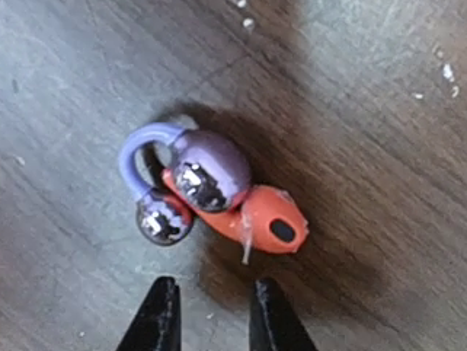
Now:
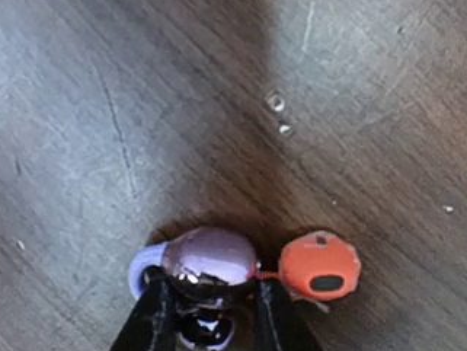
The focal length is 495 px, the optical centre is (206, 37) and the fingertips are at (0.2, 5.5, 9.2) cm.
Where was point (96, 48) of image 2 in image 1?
out of view
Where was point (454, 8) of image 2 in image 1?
out of view
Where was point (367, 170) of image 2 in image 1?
[331, 59]
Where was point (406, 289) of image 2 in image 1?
[387, 183]
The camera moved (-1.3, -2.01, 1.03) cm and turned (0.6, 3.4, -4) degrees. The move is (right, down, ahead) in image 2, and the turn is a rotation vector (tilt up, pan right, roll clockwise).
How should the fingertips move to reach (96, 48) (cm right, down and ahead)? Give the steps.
Match in image 1: out of view, so can't triangulate
Depth ≈ 10.1 cm
Right of the camera = (x − centre x) × depth ÷ focal length = (96 − 206) × 10.1 ÷ 495 = -2.2 cm
Down from the camera = (y − centre y) × depth ÷ focal length = (48 − 37) × 10.1 ÷ 495 = 0.2 cm
From the fingertips = (right, down, depth) − fingertips = (-2.2, 0.2, 10.1) − (0.2, 5.5, 9.2) = (-2.4, -5.3, 0.9) cm
Is that point where the fingertips would close? no
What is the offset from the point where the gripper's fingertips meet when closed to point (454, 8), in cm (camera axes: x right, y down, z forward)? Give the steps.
Match in image 1: out of view, so can't triangulate
Depth ≈ 9.3 cm
Right of the camera ≈ 5.1 cm
Down from the camera ≈ -0.6 cm
From the fingertips = (right, down, depth) − fingertips = (5.1, -0.6, 9.3) − (0.2, 5.5, 9.2) = (4.9, -6.1, 0.1) cm
Is that point where the fingertips would close? no
